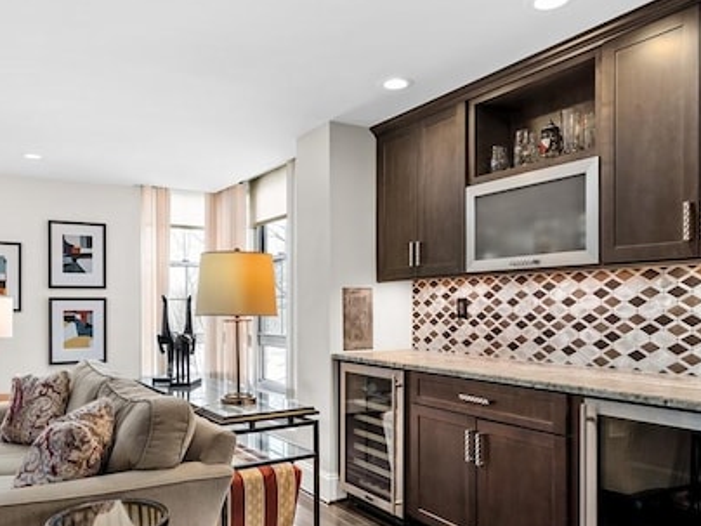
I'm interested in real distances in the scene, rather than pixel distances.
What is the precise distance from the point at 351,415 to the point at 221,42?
2296 millimetres

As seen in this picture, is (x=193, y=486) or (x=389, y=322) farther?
(x=389, y=322)

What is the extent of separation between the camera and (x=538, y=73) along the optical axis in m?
3.07

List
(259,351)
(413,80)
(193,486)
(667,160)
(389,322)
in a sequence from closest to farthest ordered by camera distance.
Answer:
(193,486) → (667,160) → (413,80) → (389,322) → (259,351)

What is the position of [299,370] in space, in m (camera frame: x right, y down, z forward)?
(-0.37, 0.76, 4.10)

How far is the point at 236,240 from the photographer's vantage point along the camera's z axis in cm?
588

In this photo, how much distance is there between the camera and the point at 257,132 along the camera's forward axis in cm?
416

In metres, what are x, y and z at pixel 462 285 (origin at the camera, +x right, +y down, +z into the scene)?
(0.70, 0.15, 3.83)

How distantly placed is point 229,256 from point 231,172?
2601 mm

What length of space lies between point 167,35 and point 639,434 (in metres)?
2.55

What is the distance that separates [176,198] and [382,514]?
4.00 metres

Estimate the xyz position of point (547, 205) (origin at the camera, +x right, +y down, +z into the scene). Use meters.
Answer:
(0.95, -0.27, 3.00)

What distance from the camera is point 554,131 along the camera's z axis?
315cm

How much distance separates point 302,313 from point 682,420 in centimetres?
254

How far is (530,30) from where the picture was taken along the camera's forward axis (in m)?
2.77

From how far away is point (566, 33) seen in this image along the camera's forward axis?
9.27ft

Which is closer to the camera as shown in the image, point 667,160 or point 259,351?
point 667,160

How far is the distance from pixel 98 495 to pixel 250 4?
1939 millimetres

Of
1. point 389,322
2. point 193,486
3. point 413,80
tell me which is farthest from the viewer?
point 389,322

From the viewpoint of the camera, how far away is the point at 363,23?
104 inches

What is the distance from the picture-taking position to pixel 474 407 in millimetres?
2848

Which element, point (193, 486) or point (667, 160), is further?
point (667, 160)

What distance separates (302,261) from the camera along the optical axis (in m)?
4.19
